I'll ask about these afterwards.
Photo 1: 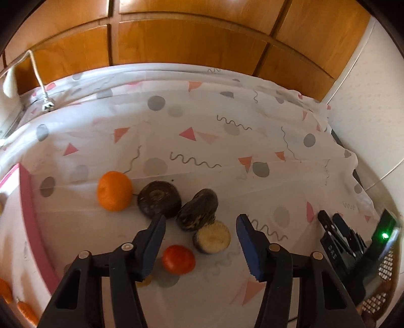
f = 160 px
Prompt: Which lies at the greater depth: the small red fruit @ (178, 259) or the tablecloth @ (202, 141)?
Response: the tablecloth

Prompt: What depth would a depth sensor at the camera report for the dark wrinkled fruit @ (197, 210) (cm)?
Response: 13.3 cm

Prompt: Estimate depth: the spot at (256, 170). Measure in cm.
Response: 21.8 cm

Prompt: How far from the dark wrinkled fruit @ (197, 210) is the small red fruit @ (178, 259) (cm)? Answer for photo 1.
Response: 4.7 cm

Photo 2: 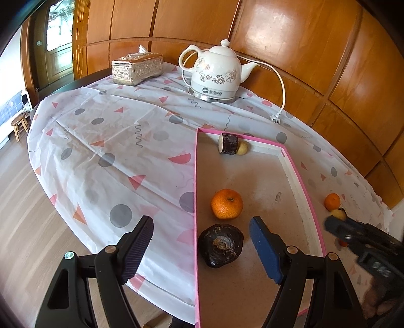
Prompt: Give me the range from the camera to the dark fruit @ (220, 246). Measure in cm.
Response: 14.8 cm

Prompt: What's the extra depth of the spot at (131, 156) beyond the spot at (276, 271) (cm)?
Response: 17.0 cm

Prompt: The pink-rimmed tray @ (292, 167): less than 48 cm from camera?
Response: yes

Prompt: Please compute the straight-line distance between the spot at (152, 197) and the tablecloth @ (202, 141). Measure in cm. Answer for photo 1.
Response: 11.8 cm

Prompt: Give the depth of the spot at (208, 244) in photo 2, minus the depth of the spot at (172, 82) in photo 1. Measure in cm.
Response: -8.7 cm

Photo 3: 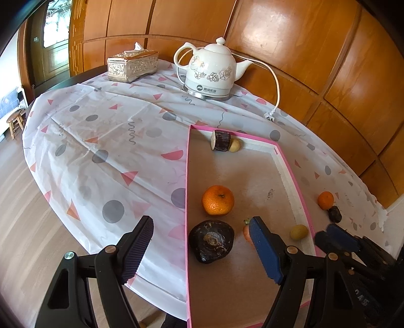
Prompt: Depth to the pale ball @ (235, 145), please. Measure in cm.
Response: 26.5 cm

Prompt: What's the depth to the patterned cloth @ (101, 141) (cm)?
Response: 23.2 cm

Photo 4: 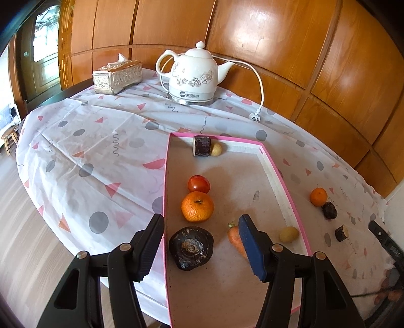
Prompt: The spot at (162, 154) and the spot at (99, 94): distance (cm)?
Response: 41.6 cm

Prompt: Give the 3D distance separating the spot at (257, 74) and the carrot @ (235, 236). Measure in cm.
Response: 42.9 cm

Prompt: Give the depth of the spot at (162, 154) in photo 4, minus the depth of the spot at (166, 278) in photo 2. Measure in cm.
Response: 12.5 cm

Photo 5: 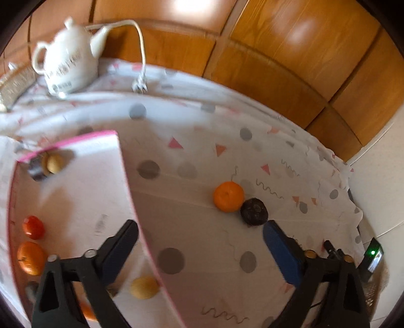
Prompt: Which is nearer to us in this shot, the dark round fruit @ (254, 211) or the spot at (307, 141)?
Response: the dark round fruit @ (254, 211)

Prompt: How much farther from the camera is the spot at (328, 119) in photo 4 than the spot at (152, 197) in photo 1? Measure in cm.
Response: 24.3 cm

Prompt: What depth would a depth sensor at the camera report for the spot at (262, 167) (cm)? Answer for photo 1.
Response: 22.3 cm

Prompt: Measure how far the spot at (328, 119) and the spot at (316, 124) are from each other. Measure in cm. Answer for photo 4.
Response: 5.5 cm

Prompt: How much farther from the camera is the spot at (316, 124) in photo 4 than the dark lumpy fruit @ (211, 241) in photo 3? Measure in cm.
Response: 27.4 cm

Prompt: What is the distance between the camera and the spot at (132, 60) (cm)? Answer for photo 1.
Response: 26.3 cm

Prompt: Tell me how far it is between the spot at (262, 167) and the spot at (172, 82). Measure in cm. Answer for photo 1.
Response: 20.9 cm

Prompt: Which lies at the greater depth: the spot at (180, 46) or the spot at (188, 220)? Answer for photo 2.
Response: the spot at (180, 46)

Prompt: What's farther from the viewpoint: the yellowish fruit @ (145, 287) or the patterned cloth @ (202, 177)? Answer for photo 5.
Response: the patterned cloth

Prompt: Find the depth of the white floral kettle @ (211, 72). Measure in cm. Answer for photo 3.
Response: 35.2 cm

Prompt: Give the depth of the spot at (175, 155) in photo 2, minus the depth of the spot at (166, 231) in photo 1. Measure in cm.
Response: 10.2 cm

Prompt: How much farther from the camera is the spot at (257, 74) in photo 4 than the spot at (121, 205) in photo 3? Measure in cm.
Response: 18.3 cm

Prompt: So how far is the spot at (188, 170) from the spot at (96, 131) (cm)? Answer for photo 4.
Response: 23.4 cm

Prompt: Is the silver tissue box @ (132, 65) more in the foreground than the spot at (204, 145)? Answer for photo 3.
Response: no

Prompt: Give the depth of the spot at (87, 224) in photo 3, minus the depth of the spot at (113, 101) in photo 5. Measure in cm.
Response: -5.6 cm

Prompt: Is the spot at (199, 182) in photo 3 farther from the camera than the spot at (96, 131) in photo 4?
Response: no

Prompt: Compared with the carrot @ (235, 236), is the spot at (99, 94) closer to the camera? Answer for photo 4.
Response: no

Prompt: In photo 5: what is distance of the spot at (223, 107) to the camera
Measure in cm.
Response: 29.5 cm

